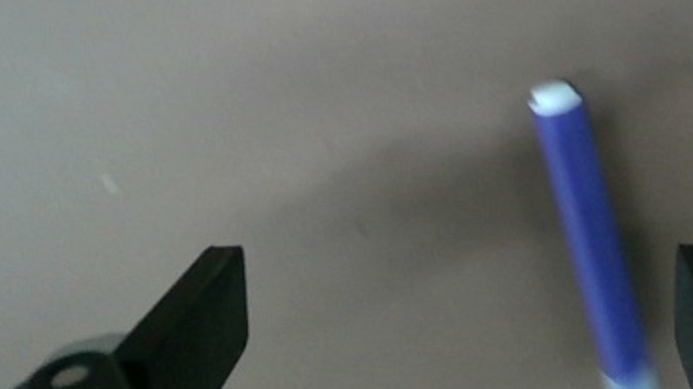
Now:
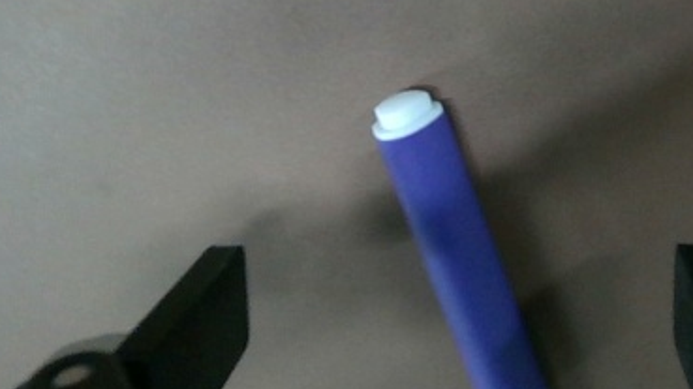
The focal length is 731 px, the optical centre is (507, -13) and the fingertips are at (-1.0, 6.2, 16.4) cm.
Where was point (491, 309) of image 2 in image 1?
[603, 244]
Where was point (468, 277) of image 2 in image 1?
[590, 219]
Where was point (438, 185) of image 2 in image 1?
[574, 149]
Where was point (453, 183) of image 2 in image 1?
[584, 148]
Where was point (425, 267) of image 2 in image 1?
[558, 213]
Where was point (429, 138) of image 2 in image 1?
[569, 116]
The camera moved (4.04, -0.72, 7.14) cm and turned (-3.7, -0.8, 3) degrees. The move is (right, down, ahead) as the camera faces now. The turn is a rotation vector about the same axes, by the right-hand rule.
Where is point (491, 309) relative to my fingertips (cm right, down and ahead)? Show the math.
Match in image 1: (603, 244)
Lens distortion: small
Without the rotation = (603, 244) rotated by (3.7, 0.8, -3) degrees = (623, 187)
Shift in x = 623 - 491 = 132 px
Pixels from centre = 623 - 507 = 116 px
Depth = (focal length * move right - pixels from centre * move ahead) / shift = (731 * 4.04 - 116 * 7.14) / 132 = (2953.24 - 828.24) / 132 = 2125 / 132 = 16.1 cm
Right of the camera = (x - centre x) * depth / focal length = (491 - 507) * 16.1 / 731 = -0.4 cm
Down from the camera = (y - centre y) * depth / focal length = (309 - (-13)) * 16.1 / 731 = 7.1 cm
Offset = (right, down, depth) - fingertips = (-0.4, 7.1, 16.1) - (-1.0, 6.2, 16.4) = (0.6, 0.9, -0.3) cm
Between the fingers? yes
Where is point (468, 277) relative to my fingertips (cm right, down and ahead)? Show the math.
Match in image 1: (590, 219)
Lens distortion: small
Without the rotation = (590, 219) rotated by (3.7, 0.8, -3) degrees = (609, 164)
Shift in x = 609 - 468 = 141 px
Pixels from centre = 609 - 507 = 102 px
Depth = (focal length * move right - pixels from centre * move ahead) / shift = (731 * 4.04 - 102 * 7.14) / 141 = (2953.24 - 728.28) / 141 = 2224.96 / 141 = 15.8 cm
Right of the camera = (x - centre x) * depth / focal length = (468 - 507) * 15.8 / 731 = -0.8 cm
Down from the camera = (y - centre y) * depth / focal length = (277 - (-13)) * 15.8 / 731 = 6.3 cm
Offset = (right, down, depth) - fingertips = (-0.8, 6.3, 15.8) - (-1.0, 6.2, 16.4) = (0.2, 0.1, -0.6) cm
Between the fingers? yes
